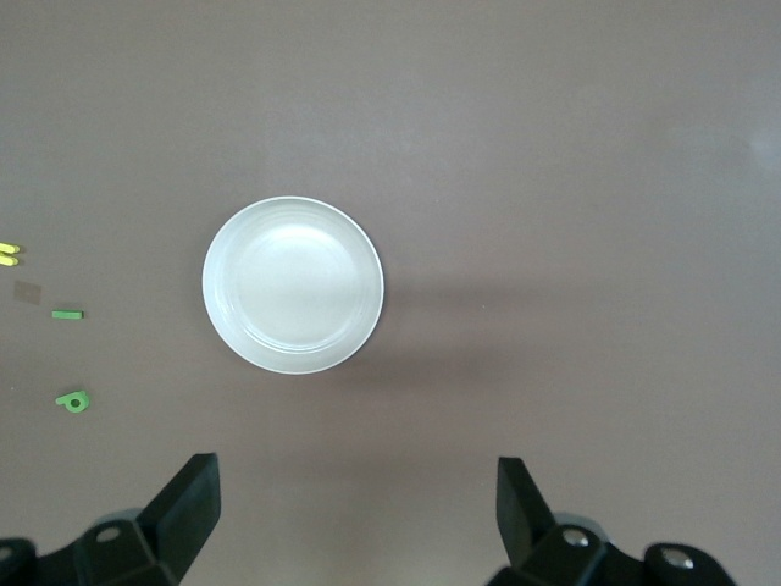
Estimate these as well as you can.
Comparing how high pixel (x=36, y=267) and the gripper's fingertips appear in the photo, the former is higher.
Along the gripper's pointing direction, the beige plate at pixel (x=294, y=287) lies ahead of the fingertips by 382 mm.
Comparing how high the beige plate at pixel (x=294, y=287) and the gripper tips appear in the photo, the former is higher.
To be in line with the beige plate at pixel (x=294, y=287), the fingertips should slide 98 mm to the left.
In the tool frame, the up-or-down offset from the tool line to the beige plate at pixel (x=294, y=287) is 24 mm up.
